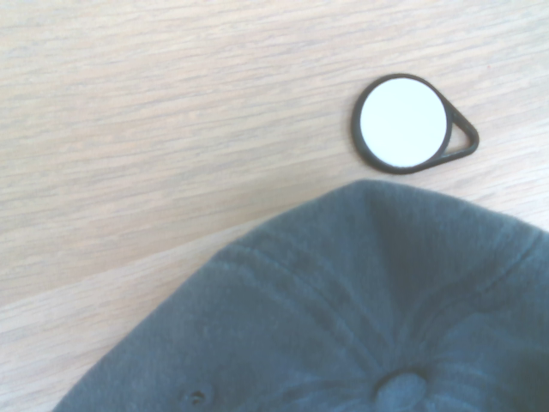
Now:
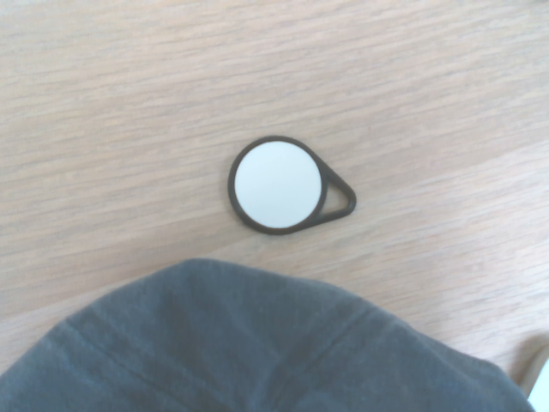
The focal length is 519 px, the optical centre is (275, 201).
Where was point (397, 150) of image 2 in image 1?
[516, 89]
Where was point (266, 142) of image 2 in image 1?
[390, 79]
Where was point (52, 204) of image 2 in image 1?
[176, 144]
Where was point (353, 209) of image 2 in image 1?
[476, 149]
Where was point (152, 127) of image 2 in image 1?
[273, 66]
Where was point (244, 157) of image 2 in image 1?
[368, 94]
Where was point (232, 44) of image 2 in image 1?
out of view
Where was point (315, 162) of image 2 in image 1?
[440, 100]
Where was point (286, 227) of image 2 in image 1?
[412, 165]
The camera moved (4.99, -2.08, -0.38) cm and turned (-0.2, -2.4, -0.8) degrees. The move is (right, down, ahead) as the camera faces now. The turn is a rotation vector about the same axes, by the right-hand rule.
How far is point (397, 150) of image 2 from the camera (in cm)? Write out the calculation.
Match in image 1: (516, 89)
Lens distortion: small
Corrected for the turn = (516, 89) rotated by (0.2, 2.4, 0.8) degrees = (545, 88)
Shift in x = 545 - 397 = 148 px
Pixels from centre = 545 - 275 = 270 px
Depth = (focal length * move right - pixels from centre * move ahead) / shift = (519 * 4.99 - 270 * (-0.38)) / 148 = (2589.81 - (-102.6)) / 148 = 2692.41 / 148 = 18.2 cm
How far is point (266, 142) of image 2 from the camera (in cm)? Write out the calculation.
Match in image 1: (390, 79)
Lens distortion: small
Corrected for the turn = (390, 79) rotated by (0.2, 2.4, 0.8) degrees = (415, 78)
Shift in x = 415 - 266 = 149 px
Pixels from centre = 415 - 275 = 140 px
Depth = (focal length * move right - pixels from centre * move ahead) / shift = (519 * 4.99 - 140 * (-0.38)) / 149 = (2589.81 - (-53.2)) / 149 = 2643.01 / 149 = 17.7 cm
